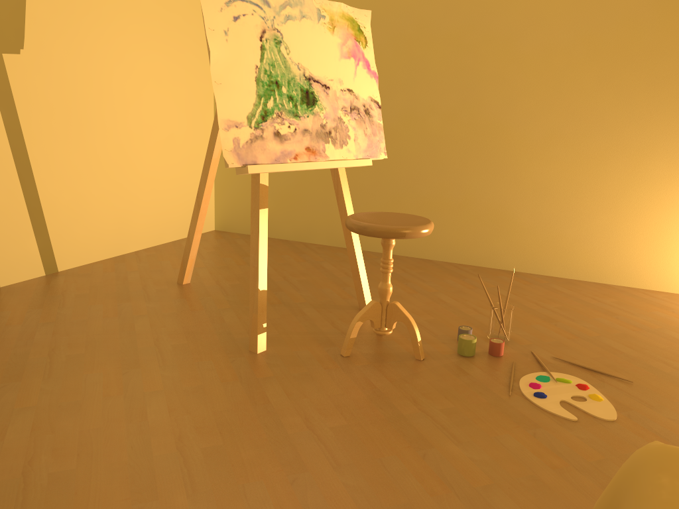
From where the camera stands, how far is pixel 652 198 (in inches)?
134

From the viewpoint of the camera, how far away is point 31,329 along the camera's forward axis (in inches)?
98.4

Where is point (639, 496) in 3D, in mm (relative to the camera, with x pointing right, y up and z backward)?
(455, -367, -891)

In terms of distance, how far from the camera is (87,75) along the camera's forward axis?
3363 millimetres

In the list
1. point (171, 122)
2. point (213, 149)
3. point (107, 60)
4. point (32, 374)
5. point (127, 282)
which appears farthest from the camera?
point (171, 122)

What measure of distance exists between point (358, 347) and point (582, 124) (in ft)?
6.78

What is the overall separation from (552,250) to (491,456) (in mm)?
2275

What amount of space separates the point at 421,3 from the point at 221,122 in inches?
84.8

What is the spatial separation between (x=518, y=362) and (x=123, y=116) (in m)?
2.76

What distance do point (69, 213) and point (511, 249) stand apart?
106 inches

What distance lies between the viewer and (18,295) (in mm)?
2915

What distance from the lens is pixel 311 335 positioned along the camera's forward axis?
2559 millimetres

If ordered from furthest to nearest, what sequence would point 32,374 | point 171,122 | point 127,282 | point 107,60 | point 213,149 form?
point 171,122 → point 107,60 → point 127,282 → point 213,149 → point 32,374

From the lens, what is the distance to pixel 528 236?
3.74m

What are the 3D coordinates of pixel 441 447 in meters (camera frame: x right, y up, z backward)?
(0.30, -0.57, -1.73)

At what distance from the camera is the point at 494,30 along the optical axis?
358 centimetres

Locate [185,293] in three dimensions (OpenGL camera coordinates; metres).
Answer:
(-0.80, -0.21, -3.06)

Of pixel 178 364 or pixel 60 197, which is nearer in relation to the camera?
pixel 178 364

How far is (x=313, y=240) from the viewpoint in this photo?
4366 millimetres

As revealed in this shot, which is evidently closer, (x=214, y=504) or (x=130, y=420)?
(x=214, y=504)

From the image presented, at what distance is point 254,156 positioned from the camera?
2.26 meters

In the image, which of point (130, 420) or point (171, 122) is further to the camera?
point (171, 122)

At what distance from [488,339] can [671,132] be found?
1.76 m
